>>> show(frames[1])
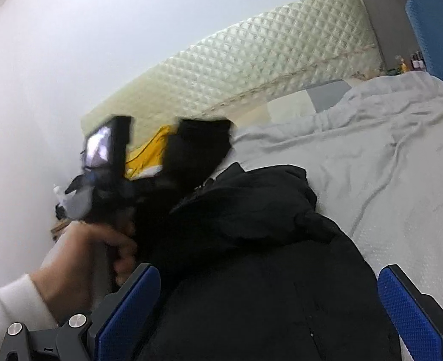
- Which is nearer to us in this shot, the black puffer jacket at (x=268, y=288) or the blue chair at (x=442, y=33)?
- the black puffer jacket
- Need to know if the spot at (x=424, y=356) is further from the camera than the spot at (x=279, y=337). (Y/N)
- N
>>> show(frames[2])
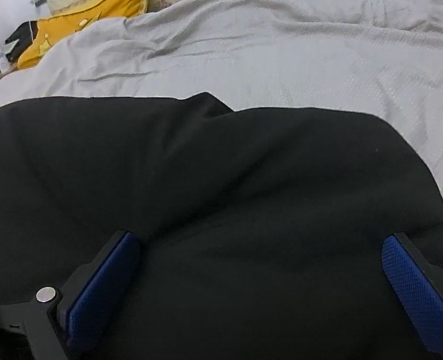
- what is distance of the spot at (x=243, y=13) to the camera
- around 20 inches
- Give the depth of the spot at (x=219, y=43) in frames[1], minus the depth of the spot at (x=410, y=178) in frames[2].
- 42 inches
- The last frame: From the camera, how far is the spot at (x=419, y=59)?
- around 13 inches
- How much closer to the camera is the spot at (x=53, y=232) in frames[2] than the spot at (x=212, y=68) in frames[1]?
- 44 inches
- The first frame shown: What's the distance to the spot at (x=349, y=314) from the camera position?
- around 8 inches
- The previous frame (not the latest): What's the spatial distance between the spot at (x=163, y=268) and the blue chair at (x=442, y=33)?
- around 45 inches
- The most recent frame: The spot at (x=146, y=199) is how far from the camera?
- around 5 inches
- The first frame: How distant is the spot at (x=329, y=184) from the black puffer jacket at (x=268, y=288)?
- around 12 inches
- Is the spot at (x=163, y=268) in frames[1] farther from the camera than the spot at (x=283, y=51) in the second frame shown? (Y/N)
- N
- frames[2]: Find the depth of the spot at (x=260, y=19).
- around 20 inches
